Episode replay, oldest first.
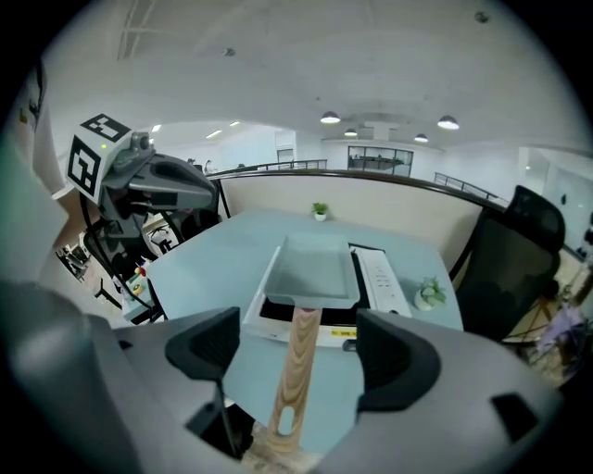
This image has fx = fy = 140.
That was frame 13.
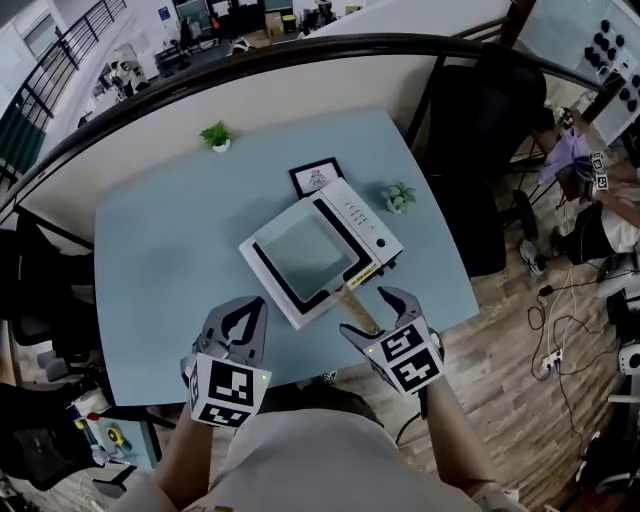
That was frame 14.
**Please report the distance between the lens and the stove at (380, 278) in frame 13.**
30.4 cm, roughly.

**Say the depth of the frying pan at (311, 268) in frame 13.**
Roughly 31.0 cm from the viewpoint.

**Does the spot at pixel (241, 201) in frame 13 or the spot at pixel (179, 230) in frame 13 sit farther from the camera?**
The spot at pixel (241, 201) in frame 13 sits farther back.

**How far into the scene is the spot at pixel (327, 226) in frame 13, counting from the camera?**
Approximately 72.0 cm.

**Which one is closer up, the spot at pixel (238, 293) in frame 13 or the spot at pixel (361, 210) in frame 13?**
It's the spot at pixel (238, 293) in frame 13.

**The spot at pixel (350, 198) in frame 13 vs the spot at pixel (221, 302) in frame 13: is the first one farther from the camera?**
Yes

